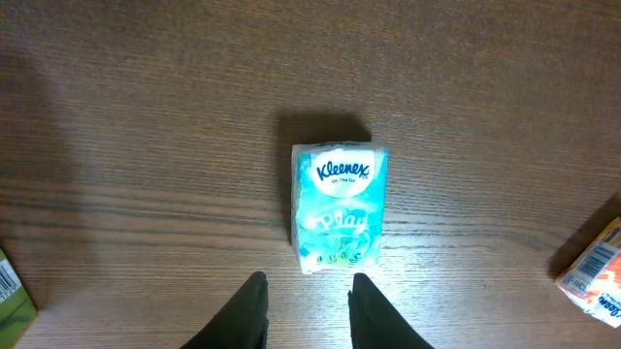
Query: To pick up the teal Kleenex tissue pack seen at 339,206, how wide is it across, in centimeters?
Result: 5cm
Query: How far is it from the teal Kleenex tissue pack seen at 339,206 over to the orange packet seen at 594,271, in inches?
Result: It's about 9in.
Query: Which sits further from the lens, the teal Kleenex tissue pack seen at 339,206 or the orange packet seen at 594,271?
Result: I'd go with the orange packet.
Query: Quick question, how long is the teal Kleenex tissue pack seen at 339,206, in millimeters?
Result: About 77mm, I think.
